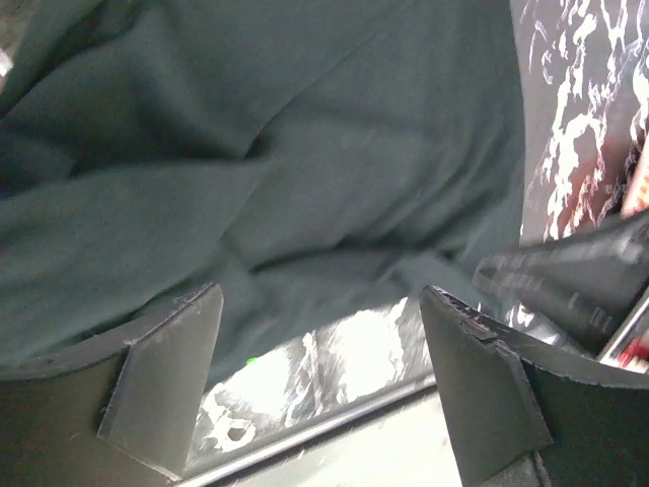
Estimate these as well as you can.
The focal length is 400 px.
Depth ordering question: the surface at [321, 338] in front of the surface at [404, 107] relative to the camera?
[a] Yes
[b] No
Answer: b
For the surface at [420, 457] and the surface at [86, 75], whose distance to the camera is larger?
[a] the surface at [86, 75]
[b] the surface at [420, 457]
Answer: b
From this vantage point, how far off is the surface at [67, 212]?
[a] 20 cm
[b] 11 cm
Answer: a
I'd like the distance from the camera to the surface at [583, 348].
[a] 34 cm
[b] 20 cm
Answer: b
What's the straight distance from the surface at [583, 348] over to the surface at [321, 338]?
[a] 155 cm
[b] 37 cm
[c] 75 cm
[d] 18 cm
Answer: d
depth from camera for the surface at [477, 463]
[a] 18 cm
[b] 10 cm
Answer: b
